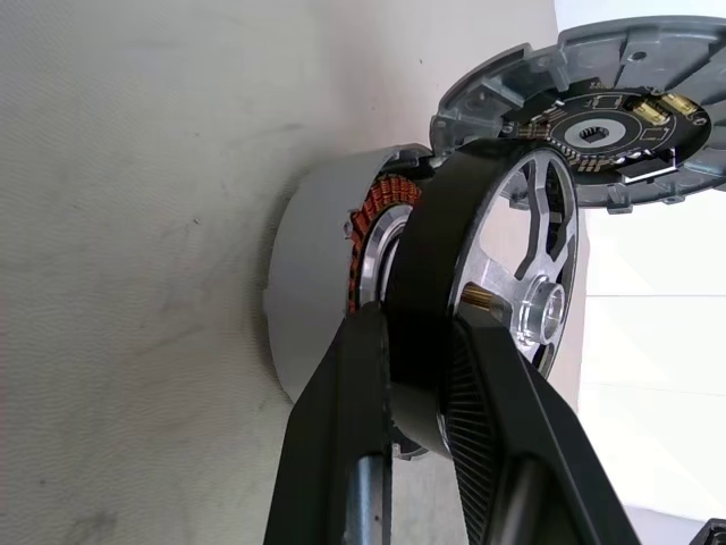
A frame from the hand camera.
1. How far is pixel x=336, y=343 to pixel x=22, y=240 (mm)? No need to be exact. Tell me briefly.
Estimated: 54 mm.
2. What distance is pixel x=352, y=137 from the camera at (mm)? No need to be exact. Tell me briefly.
Pixel x=352, y=137 sits about 156 mm away.
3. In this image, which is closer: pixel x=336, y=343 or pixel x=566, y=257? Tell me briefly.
Pixel x=336, y=343, by the look of it.
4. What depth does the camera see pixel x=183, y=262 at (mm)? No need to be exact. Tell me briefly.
It's 99 mm away.
